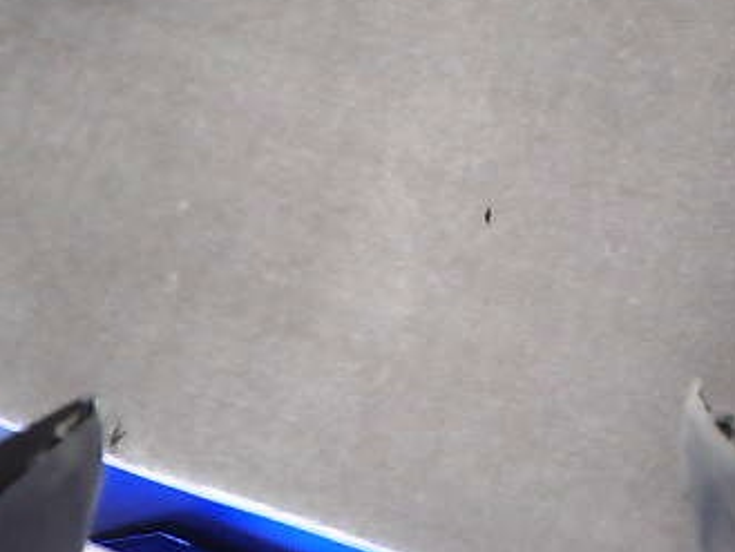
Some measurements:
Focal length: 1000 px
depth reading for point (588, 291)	0.368 m
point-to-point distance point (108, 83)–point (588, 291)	0.220 m
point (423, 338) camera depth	0.373 m
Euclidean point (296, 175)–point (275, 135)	0.021 m
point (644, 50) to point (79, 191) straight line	0.236 m
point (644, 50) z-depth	0.394 m
